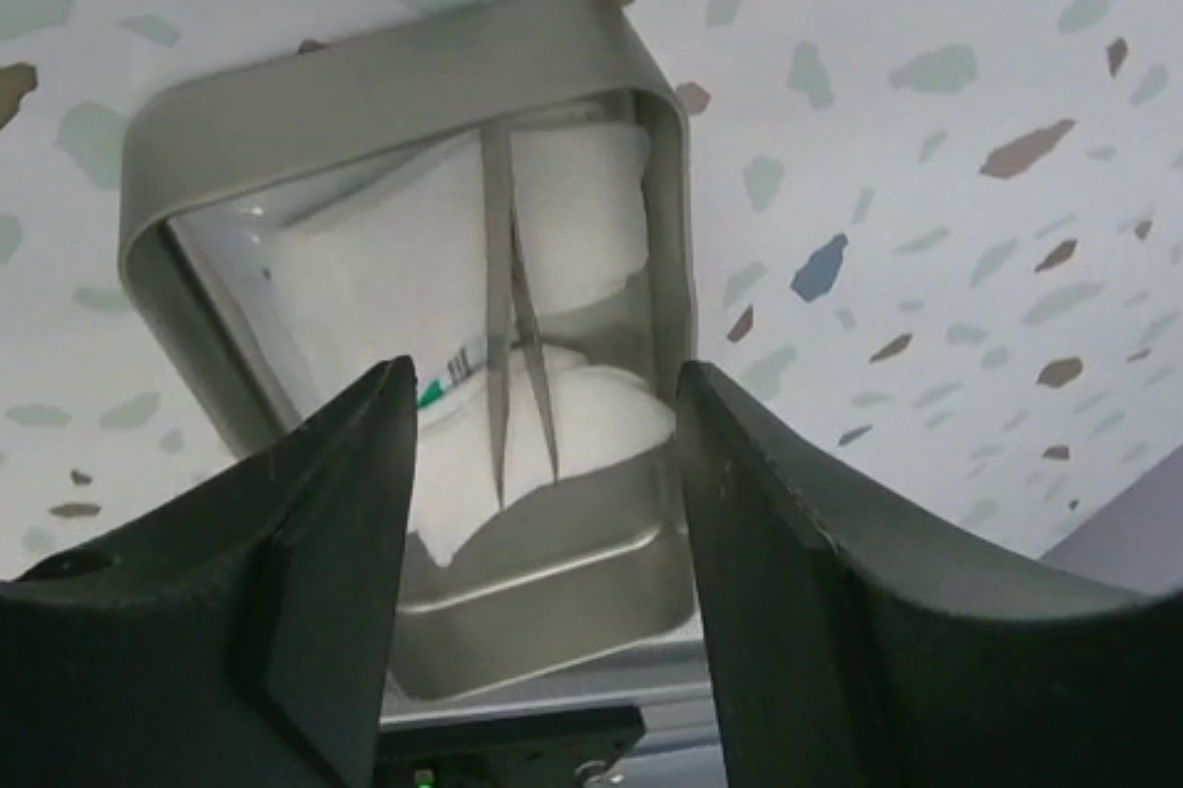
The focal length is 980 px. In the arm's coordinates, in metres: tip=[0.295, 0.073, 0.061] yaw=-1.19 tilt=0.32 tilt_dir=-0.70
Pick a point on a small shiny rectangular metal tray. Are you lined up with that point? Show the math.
Small shiny rectangular metal tray: at (575, 575)
Where the gripper would land: (487, 230)
Gap right in the picture: about 0.025 m
Gap up in the picture: about -0.156 m
Picture right, in the arm's axes = (cos(yaw), sin(yaw)) = (cos(-1.19), sin(-1.19)) = (0.372, -0.928)
Picture up, in the arm's axes = (-sin(yaw), cos(yaw)) = (0.928, 0.372)
Move = gap right * picture right + gap up * picture up = 0.025 * (0.372, -0.928) + (-0.156) * (0.928, 0.372) = (-0.135, -0.081) m
New position = tip + move = (0.295, 0.073) + (-0.135, -0.081) = (0.160, -0.008) m
Distance to move = sqrt((-0.135)^2 + (-0.081)^2) = 0.157 m
Lined up (within 0.02 m)? 0.157 >= 0.02, so no
